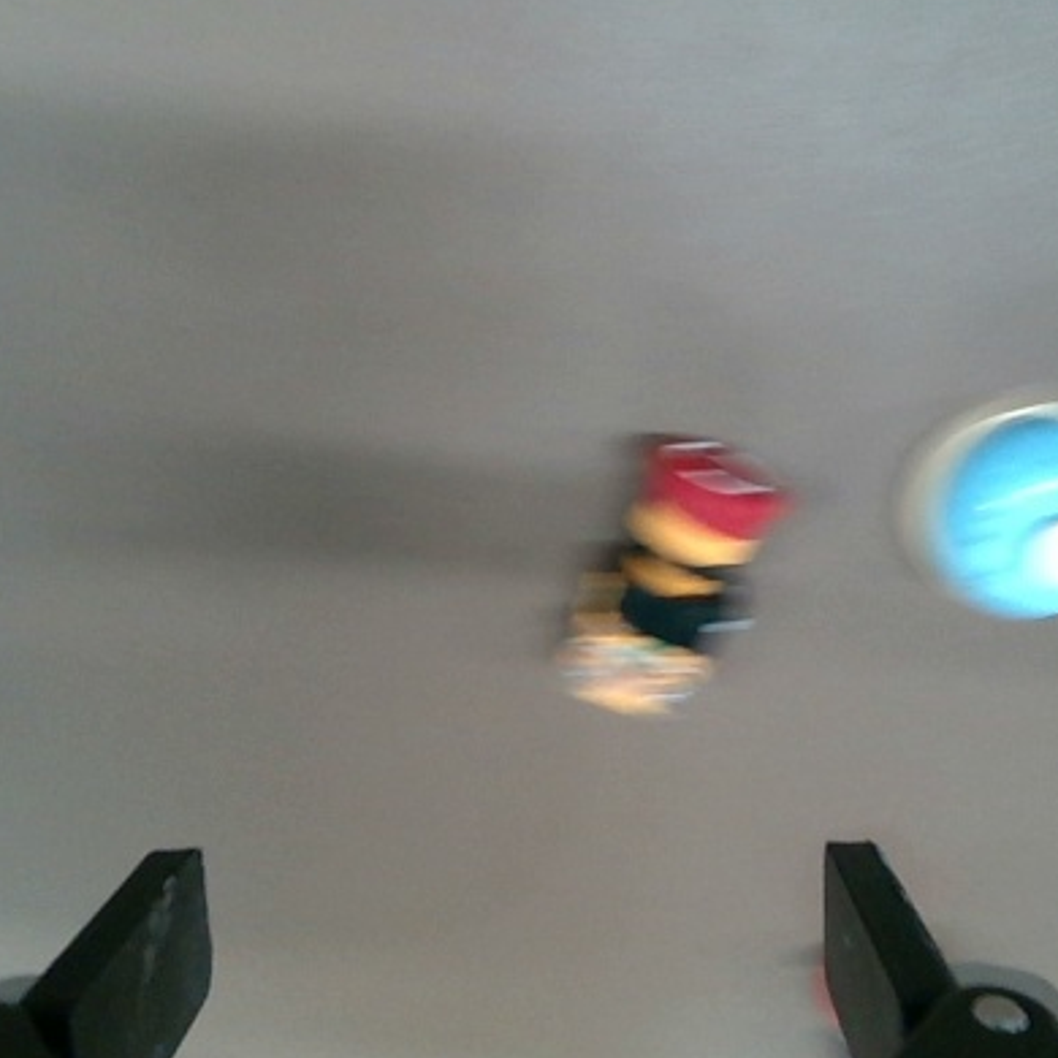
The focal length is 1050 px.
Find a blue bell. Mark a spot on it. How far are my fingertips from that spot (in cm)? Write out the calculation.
Where the fingertips would meet: at (514, 863), depth ≈ 16.4 cm
Blue bell: at (1037, 505), depth ≈ 28.2 cm
Forward = object depth − fingertip depth = 28.2 − 16.4 = 11.8 cm
Right of the fingertips ≈ 13.3 cm
Down from the fingertips ≈ -5.3 cm
Straight-line distance = √(forward² + right² + down²) = √(11.8² + 13.3² + (-5.3)²) = 18.6 cm
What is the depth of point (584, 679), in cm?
33.2
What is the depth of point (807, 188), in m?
0.28
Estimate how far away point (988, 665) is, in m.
0.33
